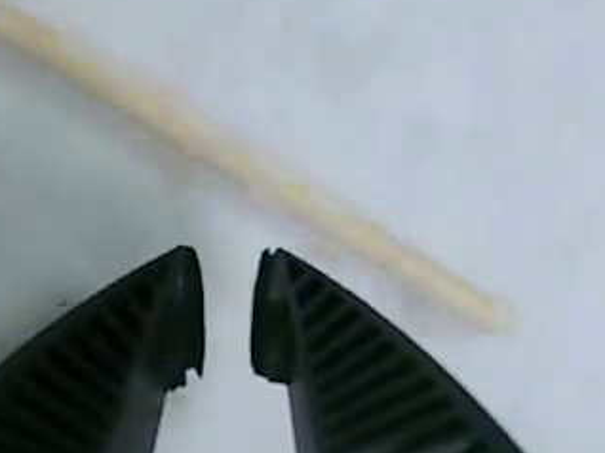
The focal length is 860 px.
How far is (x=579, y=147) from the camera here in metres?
0.19

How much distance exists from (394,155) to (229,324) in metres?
0.05

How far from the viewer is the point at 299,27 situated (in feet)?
0.56

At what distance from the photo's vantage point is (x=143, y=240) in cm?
16.4

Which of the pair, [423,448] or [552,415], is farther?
[552,415]

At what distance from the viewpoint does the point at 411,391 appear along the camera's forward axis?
0.10 meters

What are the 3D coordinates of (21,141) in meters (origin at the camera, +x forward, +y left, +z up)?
(0.157, 0.052, 0.016)

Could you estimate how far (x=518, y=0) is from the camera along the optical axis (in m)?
0.19

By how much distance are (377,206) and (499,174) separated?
0.096 ft

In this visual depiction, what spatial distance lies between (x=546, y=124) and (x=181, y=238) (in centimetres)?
8.4

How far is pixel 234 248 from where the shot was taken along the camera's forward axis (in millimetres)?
170

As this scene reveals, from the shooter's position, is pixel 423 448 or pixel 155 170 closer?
pixel 423 448

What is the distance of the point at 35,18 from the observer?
0.16m

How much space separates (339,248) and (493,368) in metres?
0.04

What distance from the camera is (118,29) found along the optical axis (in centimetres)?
16.0

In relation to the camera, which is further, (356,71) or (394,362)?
(356,71)

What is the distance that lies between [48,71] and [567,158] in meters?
0.11

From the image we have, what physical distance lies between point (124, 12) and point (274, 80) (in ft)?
0.10

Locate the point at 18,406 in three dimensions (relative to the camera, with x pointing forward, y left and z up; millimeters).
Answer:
(99, 33, -21)

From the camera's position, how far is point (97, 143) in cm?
16.2

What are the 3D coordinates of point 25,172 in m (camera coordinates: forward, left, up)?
(0.158, 0.052, 0.010)
